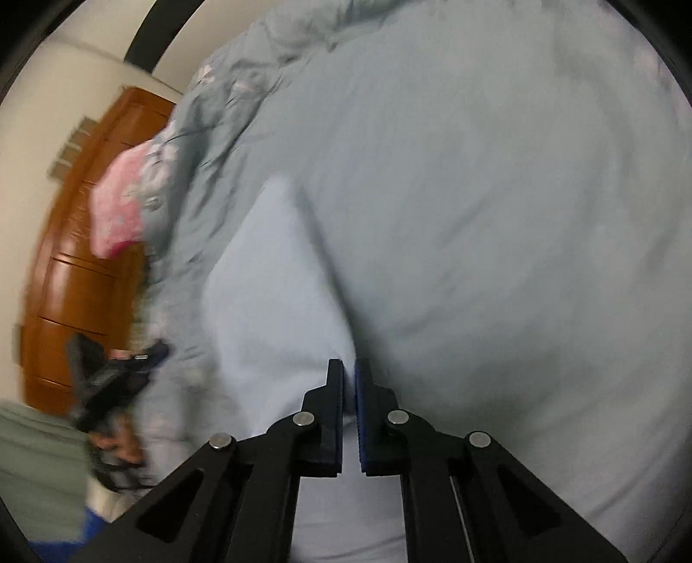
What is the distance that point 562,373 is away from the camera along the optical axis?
109mm

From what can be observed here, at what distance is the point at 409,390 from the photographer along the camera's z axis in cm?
16.1

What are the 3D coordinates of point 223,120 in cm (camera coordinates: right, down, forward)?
(-26.1, -37.2, 43.1)

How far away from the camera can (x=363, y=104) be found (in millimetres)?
254

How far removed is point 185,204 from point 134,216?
0.205 metres

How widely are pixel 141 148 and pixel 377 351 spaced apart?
74.5 cm

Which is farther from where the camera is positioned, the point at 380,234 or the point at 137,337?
the point at 137,337

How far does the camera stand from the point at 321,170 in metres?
0.259

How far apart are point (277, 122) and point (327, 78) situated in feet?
0.369

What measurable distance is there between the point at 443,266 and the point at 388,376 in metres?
0.081

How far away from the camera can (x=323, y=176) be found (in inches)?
10.03

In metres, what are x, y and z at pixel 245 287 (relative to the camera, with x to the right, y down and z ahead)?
(-0.090, -0.008, 0.227)

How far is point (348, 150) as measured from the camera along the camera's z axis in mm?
244

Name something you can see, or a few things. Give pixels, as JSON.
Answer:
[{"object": "wooden headboard", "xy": [65, 282]}, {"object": "pink pillow", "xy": [117, 212]}]

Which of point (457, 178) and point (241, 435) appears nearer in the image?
point (457, 178)

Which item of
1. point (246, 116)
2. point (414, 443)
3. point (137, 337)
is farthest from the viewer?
point (137, 337)

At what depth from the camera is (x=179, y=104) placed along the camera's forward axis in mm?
410

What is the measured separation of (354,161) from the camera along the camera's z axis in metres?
0.234
